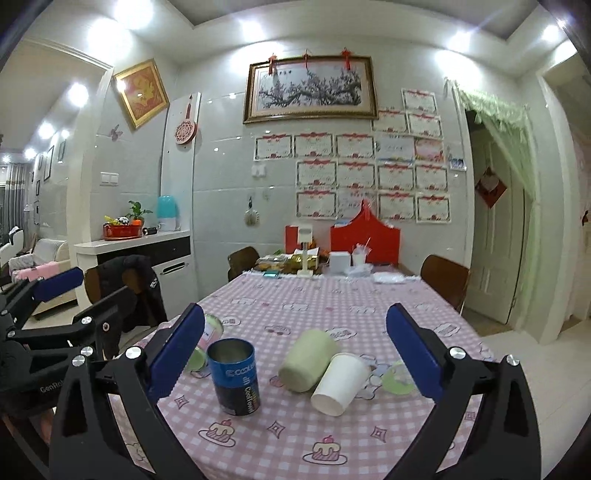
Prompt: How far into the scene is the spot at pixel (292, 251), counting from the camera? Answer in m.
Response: Roughly 1.41 meters.

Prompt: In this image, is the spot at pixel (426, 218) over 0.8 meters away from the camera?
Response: Yes.

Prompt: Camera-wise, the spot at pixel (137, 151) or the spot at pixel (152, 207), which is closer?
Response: The spot at pixel (137, 151).

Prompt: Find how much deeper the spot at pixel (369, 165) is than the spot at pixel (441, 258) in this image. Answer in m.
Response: Roughly 0.41 meters.

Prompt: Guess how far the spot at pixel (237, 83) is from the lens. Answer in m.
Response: Roughly 1.51 meters.

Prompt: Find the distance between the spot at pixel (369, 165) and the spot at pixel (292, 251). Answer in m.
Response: Roughly 0.77 meters.

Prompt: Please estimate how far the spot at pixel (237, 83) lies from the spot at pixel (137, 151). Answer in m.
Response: Roughly 0.97 meters.

